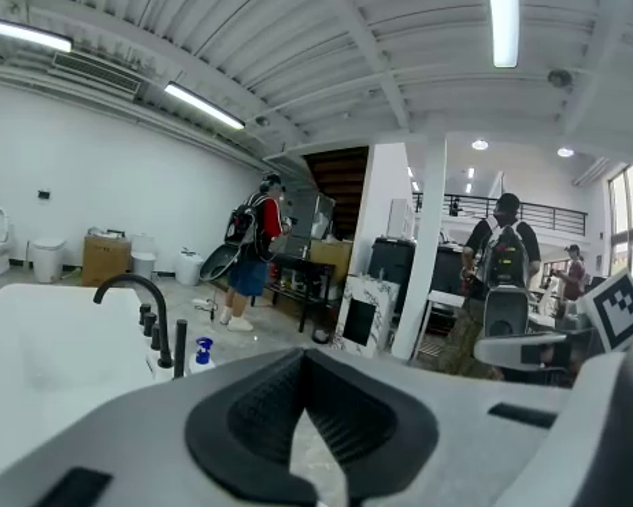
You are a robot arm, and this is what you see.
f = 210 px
When point 371,137 and point 436,156 are compared by camera distance, the farther is point 371,137.
The z-distance from the camera to point 255,69 is 1.88 metres.
Point 400,276 has a depth from the camera of 2.62 metres.
Seen from the camera, point 393,328 lies at a depth of 2.37 metres.
The straight-line distance between point 255,69 and point 393,328 is 3.52 metres.
